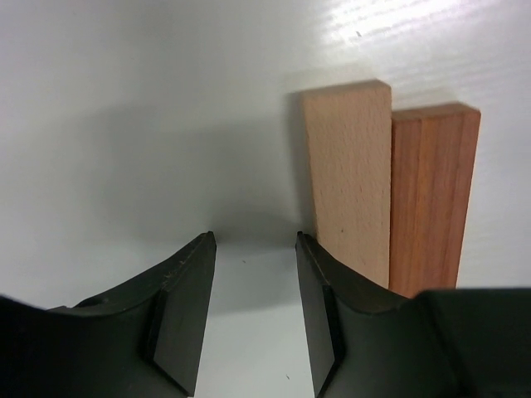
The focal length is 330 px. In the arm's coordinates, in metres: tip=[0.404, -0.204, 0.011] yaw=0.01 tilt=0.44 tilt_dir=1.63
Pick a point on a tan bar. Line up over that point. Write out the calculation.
Tan bar: at (349, 182)
Going straight down, the gripper lands at: (254, 239)
Error right in the picture ≈ 0.037 m
Error up in the picture ≈ 0.035 m
Picture right, in the arm's axes = (cos(yaw), sin(yaw)) = (cos(0.01), sin(0.01)) = (1.000, 0.010)
Picture up, in the arm's axes = (-sin(yaw), cos(yaw)) = (-0.010, 1.000)
Move = error right × picture right + error up × picture up = 0.037 × (1.000, 0.010) + 0.035 × (-0.010, 1.000) = (0.037, 0.035) m
New position = tip + move = (0.404, -0.204) + (0.037, 0.035) = (0.441, -0.169) m
Distance to move = √(0.037² + 0.035²) = 0.051 m
Lined up before moving (within 0.02 m)? 0.051 ≥ 0.02, so no
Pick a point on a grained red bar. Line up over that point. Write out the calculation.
Grained red bar: at (431, 199)
Going straight down, the gripper lands at: (254, 239)
Error right in the picture ≈ 0.069 m
Error up in the picture ≈ 0.027 m
Picture right, in the arm's axes = (cos(yaw), sin(yaw)) = (cos(0.01), sin(0.01)) = (1.000, 0.010)
Picture up, in the arm's axes = (-sin(yaw), cos(yaw)) = (-0.010, 1.000)
Move = error right × picture right + error up × picture up = 0.069 × (1.000, 0.010) + 0.027 × (-0.010, 1.000) = (0.069, 0.028) m
New position = tip + move = (0.404, -0.204) + (0.069, 0.028) = (0.473, -0.176) m
Distance to move = √(0.069² + 0.028²) = 0.074 m
Lined up before moving (within 0.02 m)? 0.074 ≥ 0.02, so no
